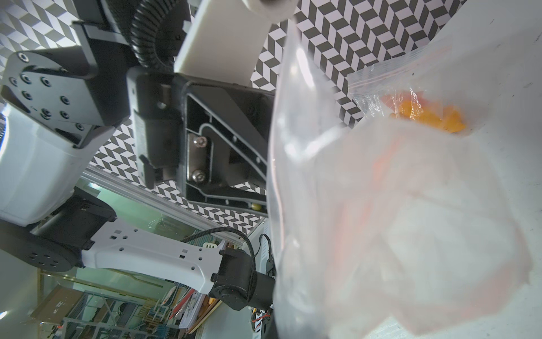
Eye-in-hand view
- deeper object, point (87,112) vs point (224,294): point (224,294)
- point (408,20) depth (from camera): 42.1 centimetres
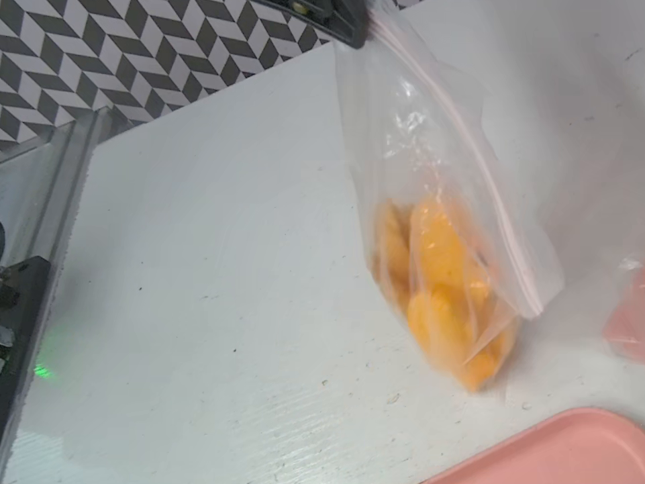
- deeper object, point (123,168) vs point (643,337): point (123,168)
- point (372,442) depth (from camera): 24.9 centimetres
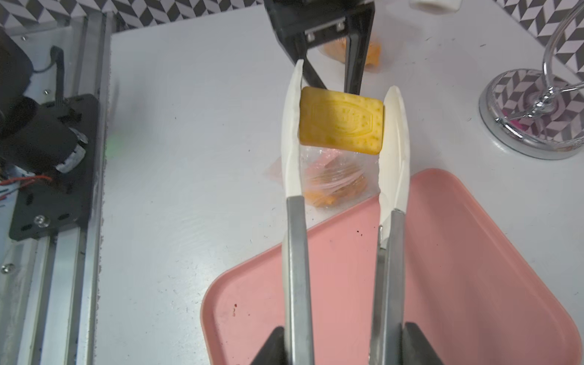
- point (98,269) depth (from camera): 29.3 centimetres
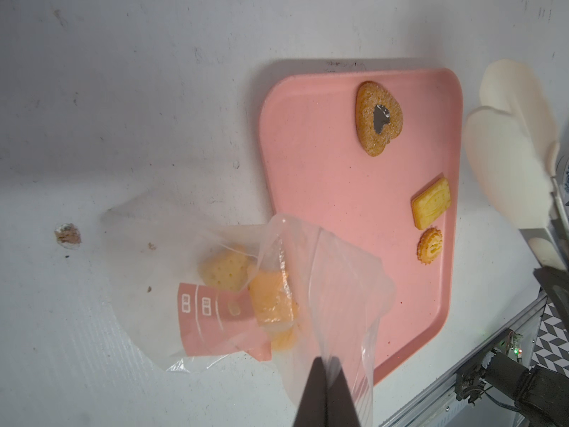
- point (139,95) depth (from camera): 14.7 centimetres
